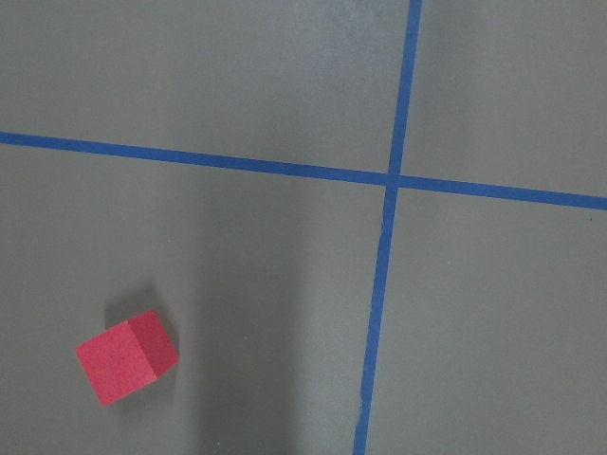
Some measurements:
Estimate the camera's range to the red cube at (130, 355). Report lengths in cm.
33.1 centimeters
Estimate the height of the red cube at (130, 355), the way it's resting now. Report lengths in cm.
5.2 centimeters
